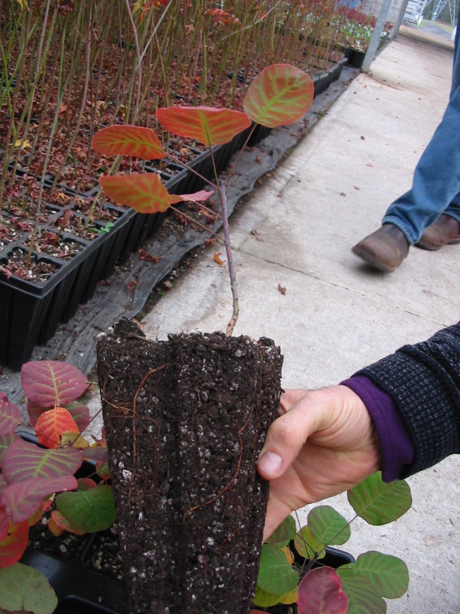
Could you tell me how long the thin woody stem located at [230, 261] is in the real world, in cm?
~14.2 centimeters
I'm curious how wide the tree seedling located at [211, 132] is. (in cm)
~18.6 centimeters
